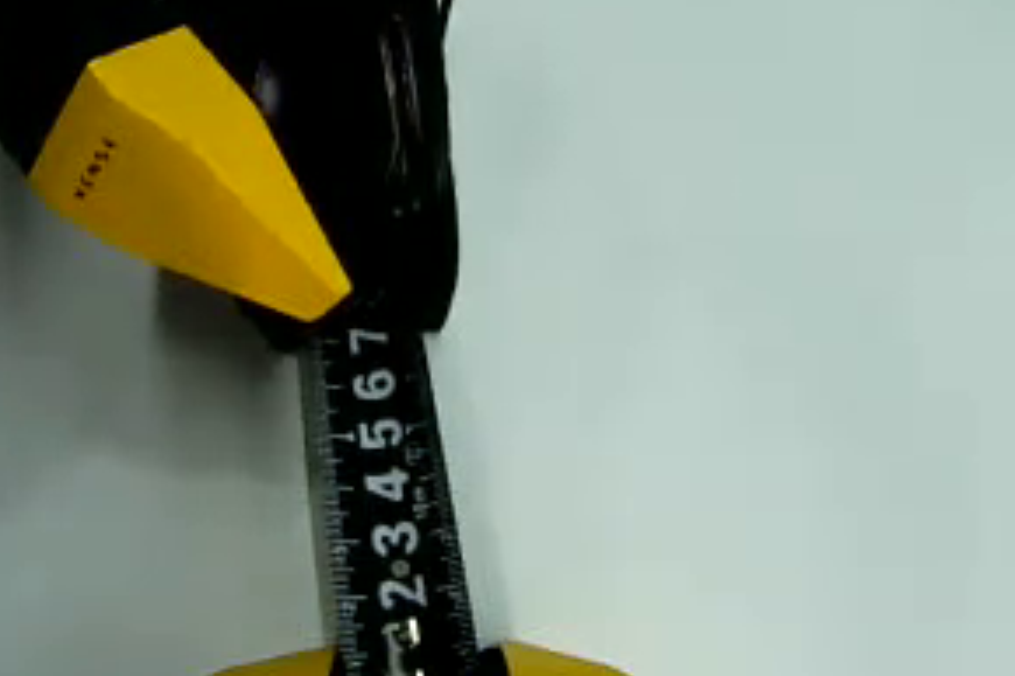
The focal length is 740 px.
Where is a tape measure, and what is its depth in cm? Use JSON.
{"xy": [390, 548], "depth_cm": 11.5}
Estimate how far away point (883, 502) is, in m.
0.128
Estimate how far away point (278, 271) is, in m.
0.107
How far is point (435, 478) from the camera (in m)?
0.120
